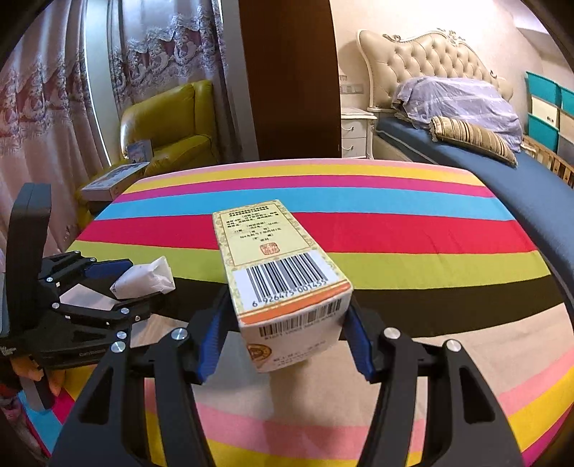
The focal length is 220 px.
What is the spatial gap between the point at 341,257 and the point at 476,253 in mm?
157

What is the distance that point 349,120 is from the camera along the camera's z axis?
1367mm

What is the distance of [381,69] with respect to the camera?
1.248 m

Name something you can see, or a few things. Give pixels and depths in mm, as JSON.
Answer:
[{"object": "packet", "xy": [144, 278], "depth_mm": 166}, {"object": "cream-coloured carton", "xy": [283, 284], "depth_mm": 94}, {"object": "striped tablecloth", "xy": [413, 230], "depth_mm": 215}]

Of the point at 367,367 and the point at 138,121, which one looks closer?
the point at 367,367

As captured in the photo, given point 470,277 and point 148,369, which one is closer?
point 148,369

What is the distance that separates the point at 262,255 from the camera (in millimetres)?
109

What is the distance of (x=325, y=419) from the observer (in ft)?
0.319

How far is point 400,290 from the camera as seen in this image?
16.2 centimetres

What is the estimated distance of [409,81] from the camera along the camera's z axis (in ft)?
3.547

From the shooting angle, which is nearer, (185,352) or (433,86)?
(185,352)

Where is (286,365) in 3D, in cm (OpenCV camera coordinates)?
(0.0, 7.2, 10.9)

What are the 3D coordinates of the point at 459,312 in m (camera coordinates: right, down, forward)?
(0.141, 0.062, 0.132)

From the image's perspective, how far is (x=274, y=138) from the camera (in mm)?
641

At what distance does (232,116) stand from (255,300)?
1.721 meters

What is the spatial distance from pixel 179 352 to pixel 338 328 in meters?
0.076

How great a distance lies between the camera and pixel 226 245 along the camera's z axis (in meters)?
0.117

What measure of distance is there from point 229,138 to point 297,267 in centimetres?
172.3
